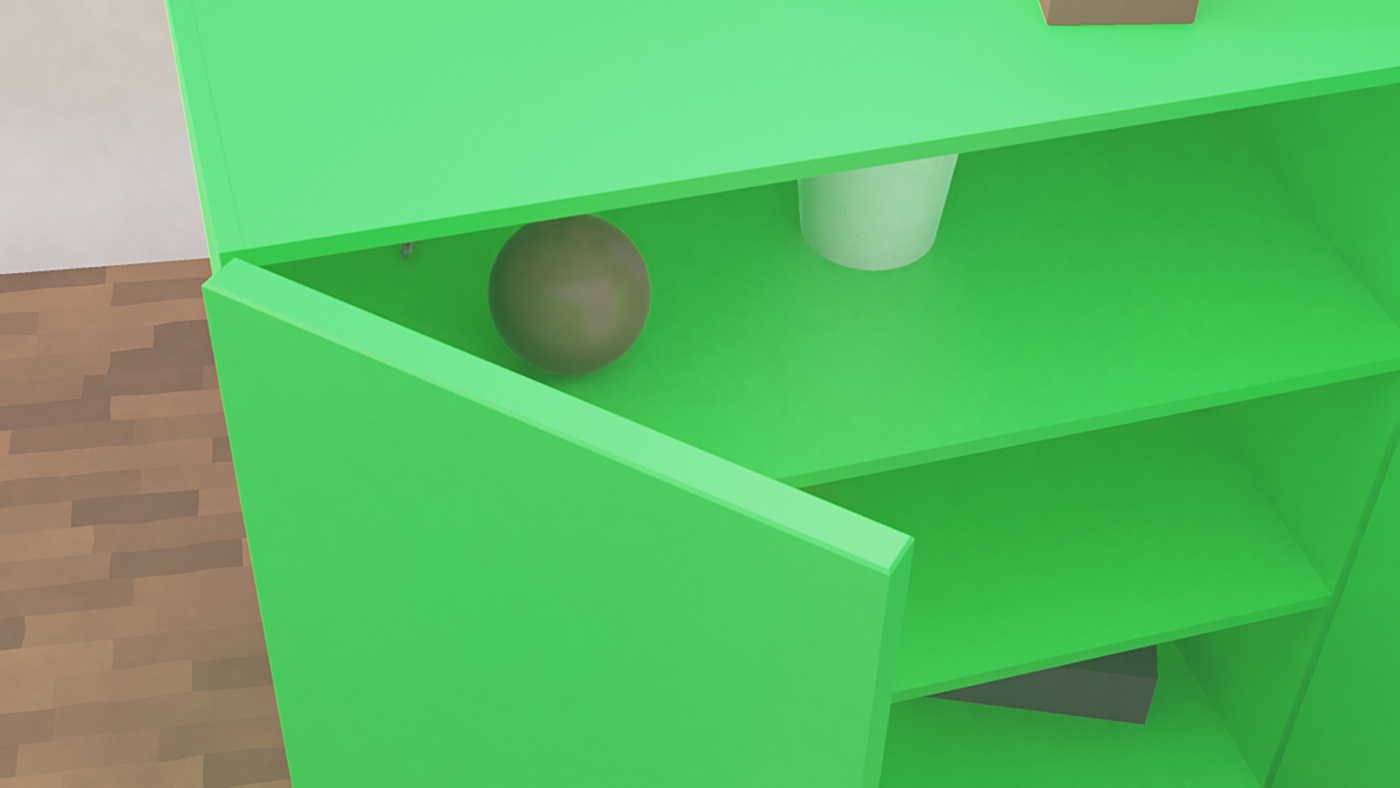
Please verify whether the lens is less than 30 cm from the ball at pixel (569, 294). Return a boolean. -> false
Quick one: depth of point (840, 154)? -> The picture puts point (840, 154) at a depth of 60.0 cm.
What depth does the camera see point (945, 213) at? -> Relative to the camera, point (945, 213) sits at a depth of 79.5 cm.
